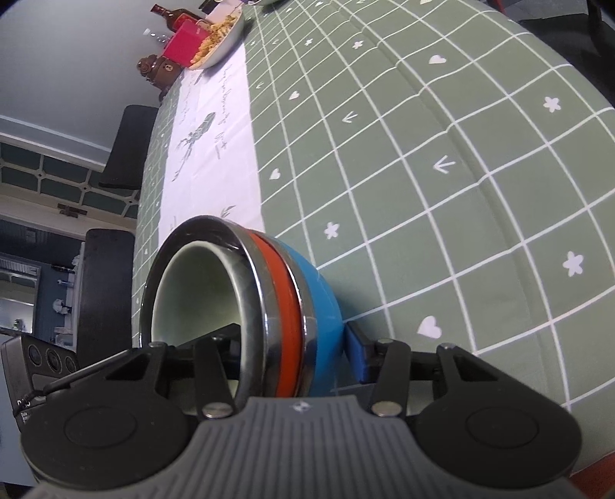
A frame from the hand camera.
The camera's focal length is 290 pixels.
Compare the depth of the surface at <444, 128> and the surface at <101, 64>; which is closer to the camera? Use a full sentence.
=> Measured from the camera, the closer of the surface at <444, 128> and the surface at <101, 64> is the surface at <444, 128>.
Is the surface at <107, 233> nearer the camera than the surface at <127, 118>, or is it the reverse? Use a full sentence.
=> In the depth comparison of the surface at <107, 233> and the surface at <127, 118>, the closer one is the surface at <107, 233>.
Find the depth of the surface at <414, 338>. Roughly is fine. Use a full sentence.
=> Along the camera's viewing axis, the surface at <414, 338> is 17 cm out.
From where this photo was taken, how far away is the surface at <239, 190>? Roughly is fine. Use a full sentence.
=> The estimated depth of the surface at <239, 190> from the camera is 34 cm.
From the viewpoint of this shot, is the surface at <71, 305> under 300 cm away?
=> Yes.
Please estimate how far the surface at <127, 118> lies from the surface at <239, 190>. Roughly is fine. Use a full sentence.
=> The vector from the surface at <127, 118> to the surface at <239, 190> has a length of 91 cm.
From the surface at <444, 128>, how far is the surface at <71, 305>? Roughly is fine. Use a full sentence.
=> As the crow flies, the surface at <444, 128> to the surface at <71, 305> is 268 cm.
